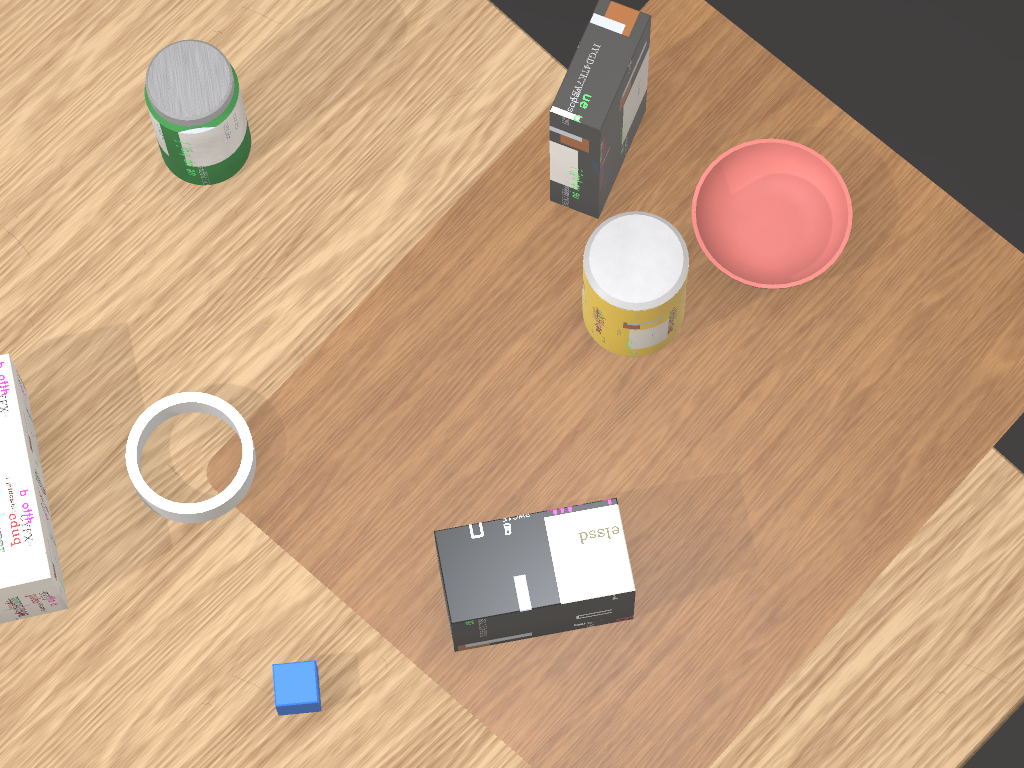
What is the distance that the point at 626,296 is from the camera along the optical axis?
233.3cm

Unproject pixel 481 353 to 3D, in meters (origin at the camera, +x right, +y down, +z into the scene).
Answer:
(-0.022, -0.022, 2.438)

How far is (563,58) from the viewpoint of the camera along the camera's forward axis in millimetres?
3227

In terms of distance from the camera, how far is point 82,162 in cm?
249.0

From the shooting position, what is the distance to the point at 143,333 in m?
2.45

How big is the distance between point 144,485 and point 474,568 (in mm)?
255

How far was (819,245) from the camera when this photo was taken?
245.2 centimetres

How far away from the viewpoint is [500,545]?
230.9 cm

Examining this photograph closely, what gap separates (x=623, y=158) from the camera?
2.48m

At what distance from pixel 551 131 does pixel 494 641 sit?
36.1 cm

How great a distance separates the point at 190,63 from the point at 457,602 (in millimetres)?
430

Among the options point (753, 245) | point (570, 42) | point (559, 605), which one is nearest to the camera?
point (559, 605)

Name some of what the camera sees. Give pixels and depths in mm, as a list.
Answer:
- can (634, 283): 2336 mm
- box (535, 574): 2302 mm

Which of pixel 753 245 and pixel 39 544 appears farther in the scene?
pixel 753 245

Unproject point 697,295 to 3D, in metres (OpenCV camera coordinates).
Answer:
(0.136, -0.065, 2.450)

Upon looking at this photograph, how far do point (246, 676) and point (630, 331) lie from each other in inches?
14.37

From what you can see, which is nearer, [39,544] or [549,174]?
[39,544]

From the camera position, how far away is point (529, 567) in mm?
2303
